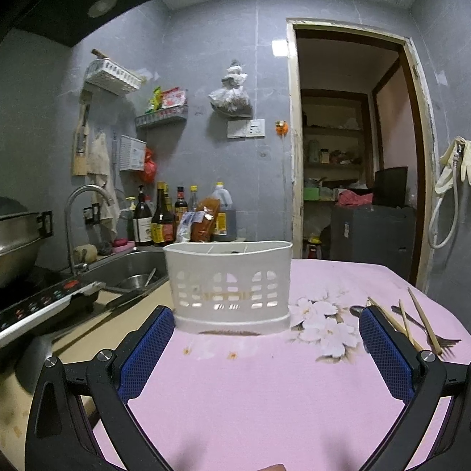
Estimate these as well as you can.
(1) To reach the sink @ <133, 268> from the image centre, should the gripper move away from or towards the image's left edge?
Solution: Towards
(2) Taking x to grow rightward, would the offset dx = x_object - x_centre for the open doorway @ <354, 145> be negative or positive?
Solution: Positive
